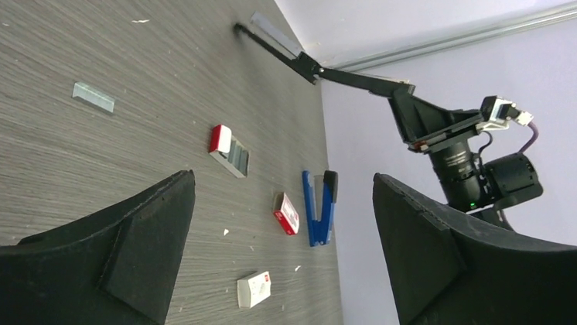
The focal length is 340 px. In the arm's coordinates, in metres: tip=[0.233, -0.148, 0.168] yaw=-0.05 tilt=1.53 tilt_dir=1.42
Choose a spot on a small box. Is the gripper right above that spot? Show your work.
Small box: at (253, 285)
Where the gripper would land: (38, 226)
Gap right in the picture ≈ 0.248 m
Gap up in the picture ≈ 0.008 m, ignoring height (the point only appears below the landing spot because of the viewpoint)
Picture right, in the arm's axes = (cos(yaw), sin(yaw)) = (cos(-0.05), sin(-0.05)) = (0.999, -0.050)
Picture up, in the arm's axes = (-sin(yaw), cos(yaw)) = (0.050, 0.999)
Move = gap right * picture right + gap up * picture up = 0.248 * (0.999, -0.050) + 0.008 * (0.050, 0.999) = (0.248, -0.004) m
Goal = tip + move = (0.233, -0.148) + (0.248, -0.004) = (0.481, -0.152) m
Length of the move = sqrt(0.248^2 + (-0.004)^2) = 0.248 m
Lined up (within 0.02 m)? 0.248 >= 0.02, so no
